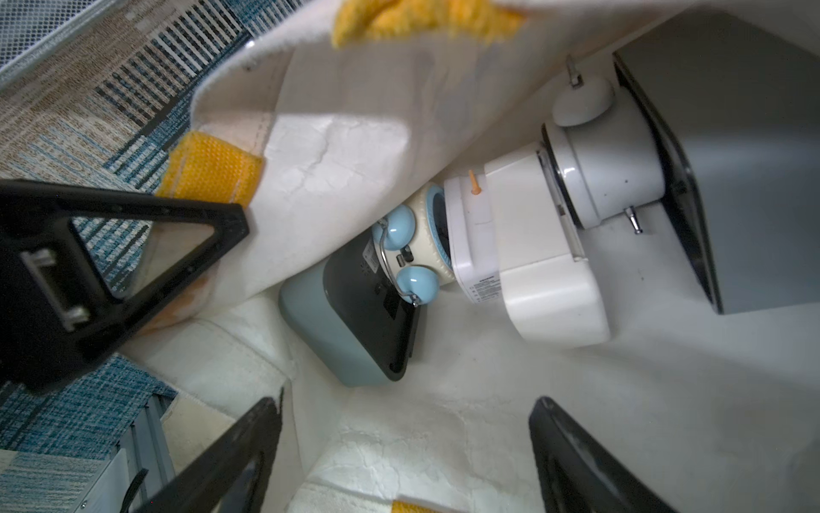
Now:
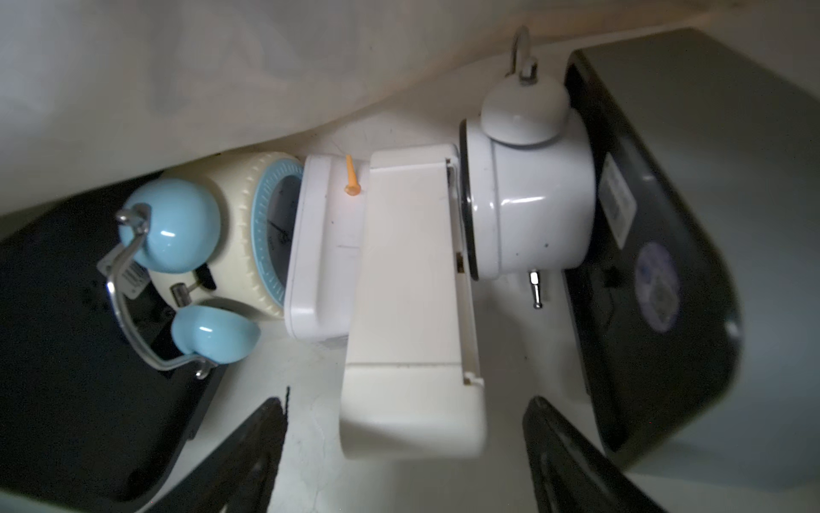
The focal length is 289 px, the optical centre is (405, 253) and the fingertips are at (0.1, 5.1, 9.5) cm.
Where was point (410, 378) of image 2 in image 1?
[541, 267]
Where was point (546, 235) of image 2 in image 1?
[623, 174]
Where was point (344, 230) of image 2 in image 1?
[476, 214]
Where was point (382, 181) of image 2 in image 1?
[495, 178]
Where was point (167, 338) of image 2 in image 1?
[395, 288]
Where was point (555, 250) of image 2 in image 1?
[635, 183]
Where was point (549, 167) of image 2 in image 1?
[612, 130]
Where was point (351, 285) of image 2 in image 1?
[491, 239]
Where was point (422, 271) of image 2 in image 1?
[534, 213]
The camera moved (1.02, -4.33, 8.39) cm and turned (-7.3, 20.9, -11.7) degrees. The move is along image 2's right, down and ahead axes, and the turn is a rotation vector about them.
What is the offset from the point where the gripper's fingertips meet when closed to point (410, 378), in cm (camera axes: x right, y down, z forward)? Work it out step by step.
Match in image 1: (541, 267)
Lens distortion: small
Without the rotation = (541, 267) rotated by (7.3, -20.9, 11.7) degrees = (426, 245)
Parallax in y = 245 - 378 = -133 px
Pixels from centre = 245 - 253 = -8 px
Depth = (focal length * move down - pixels from centre * move ahead) / parallax = (289 * (-4.33) - (-8) * 8.39) / (-133) = (-1251.37 - (-67.12)) / (-133) = -1184.25 / (-133) = 8.9 cm
Right of the camera ≈ 0.2 cm
Down from the camera ≈ 3.6 cm
From the fingertips = (right, down, depth) - fingertips = (0.2, 3.6, 8.9) - (0.1, 5.1, 9.5) = (0.1, -1.5, -0.6) cm
Between the fingers? maybe
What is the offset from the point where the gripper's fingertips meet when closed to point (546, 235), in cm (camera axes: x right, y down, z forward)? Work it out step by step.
Match in image 1: (623, 174)
Lens distortion: small, but non-square pixels can throw off triangulation
Depth ≈ 11.7 cm
Right of the camera = (x - centre x) * depth / focal length = (546 - 405) * 11.7 / 289 = 5.7 cm
Down from the camera = (y - centre y) * depth / focal length = (235 - 253) * 11.7 / 289 = -0.7 cm
From the fingertips = (right, down, depth) - fingertips = (5.7, -0.7, 11.7) - (0.1, 5.1, 9.5) = (5.6, -5.8, 2.2) cm
Between the fingers? no
